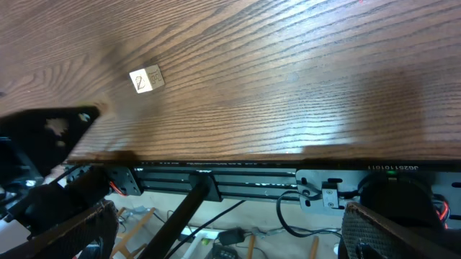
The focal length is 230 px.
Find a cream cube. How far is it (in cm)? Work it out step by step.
Position in the image: (146, 76)
Edges: (133, 83), (160, 74)
Apparent span = √((160 - 133)² + (83 - 74)²) = 28 px
Physical span ≈ 4.0 cm
Distance = focal length · physical span / apparent span = 230 · 4.0 / 28 = 32.9 cm
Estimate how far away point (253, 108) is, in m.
0.306
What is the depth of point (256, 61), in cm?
27.6
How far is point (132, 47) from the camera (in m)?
0.341
